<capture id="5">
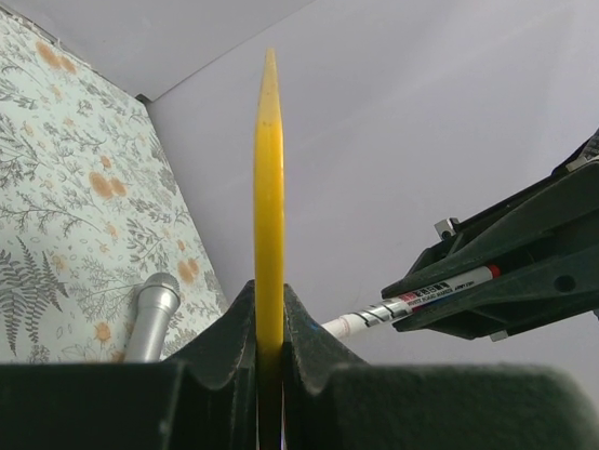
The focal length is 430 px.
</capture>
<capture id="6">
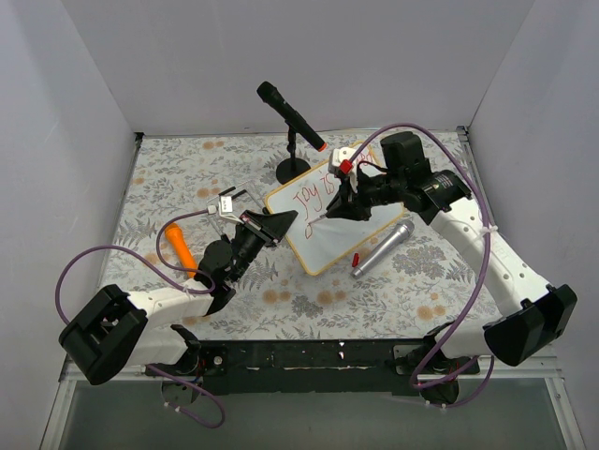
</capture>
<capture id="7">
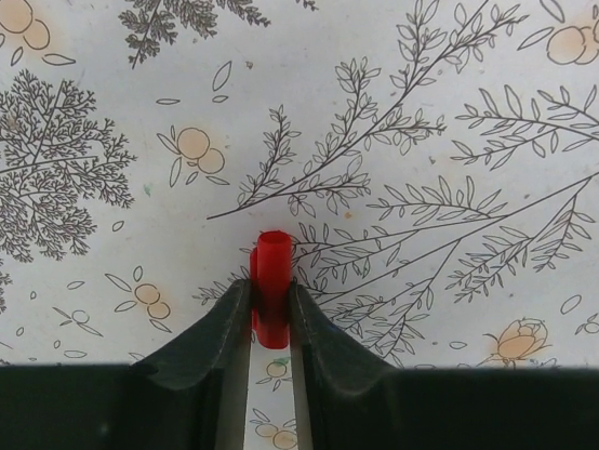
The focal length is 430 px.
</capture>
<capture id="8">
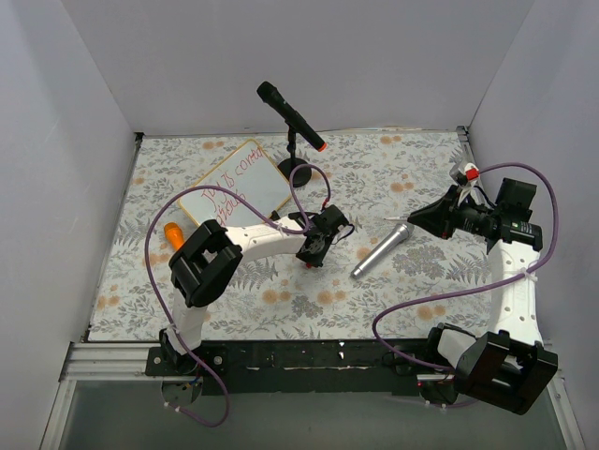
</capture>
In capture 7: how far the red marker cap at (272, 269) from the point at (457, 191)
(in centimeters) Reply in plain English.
A string stretched from the red marker cap at (272, 269) to the point at (457, 191) would measure 6.2 cm.

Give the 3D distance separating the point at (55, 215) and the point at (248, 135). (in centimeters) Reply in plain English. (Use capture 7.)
The actual distance between the point at (55, 215) and the point at (248, 135) is close to 7.4 cm.

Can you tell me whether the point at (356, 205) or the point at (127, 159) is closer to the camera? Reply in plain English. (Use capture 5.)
Measured from the camera, the closer of the point at (356, 205) and the point at (127, 159) is the point at (127, 159).

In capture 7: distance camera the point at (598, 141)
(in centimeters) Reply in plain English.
In camera coordinates, the point at (598, 141) has a depth of 12.5 cm.

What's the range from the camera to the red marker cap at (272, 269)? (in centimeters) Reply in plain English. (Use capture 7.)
The red marker cap at (272, 269) lies at roughly 13.5 cm from the camera.

